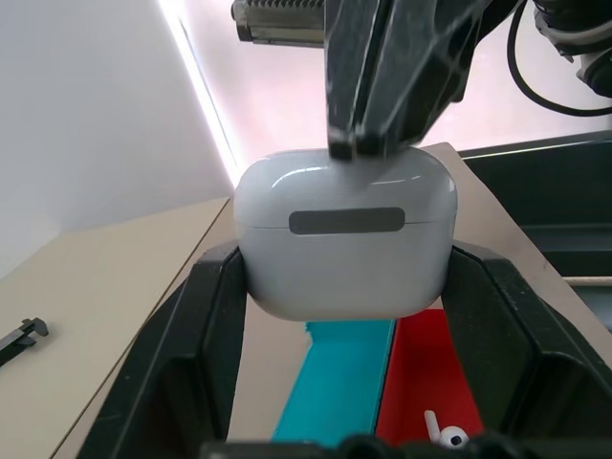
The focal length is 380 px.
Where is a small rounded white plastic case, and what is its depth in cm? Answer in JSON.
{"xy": [344, 235], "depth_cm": 8.6}
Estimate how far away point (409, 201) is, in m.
0.081
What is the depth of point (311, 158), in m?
0.083
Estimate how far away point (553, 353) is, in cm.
6.0
